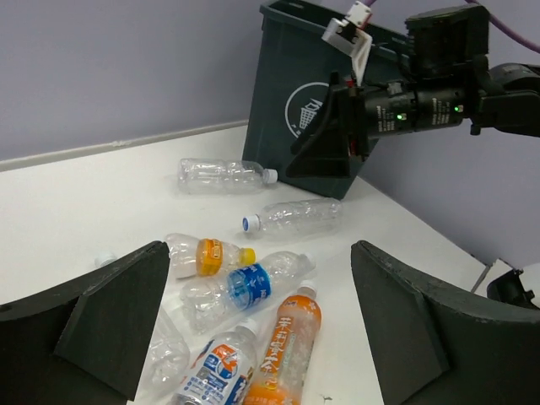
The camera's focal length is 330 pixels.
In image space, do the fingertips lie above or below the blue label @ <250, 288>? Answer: In the photo, the fingertips are above the blue label @ <250, 288>.
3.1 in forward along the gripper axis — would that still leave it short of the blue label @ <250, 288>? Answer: Yes.
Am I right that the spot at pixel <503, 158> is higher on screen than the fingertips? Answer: Yes.
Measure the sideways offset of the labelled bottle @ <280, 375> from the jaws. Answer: The lateral shift required before the jaws line up with the labelled bottle @ <280, 375> is 1.5 cm to the right.
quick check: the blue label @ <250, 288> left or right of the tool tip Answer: To bring the tool in line with the blue label @ <250, 288>, nudge it left.
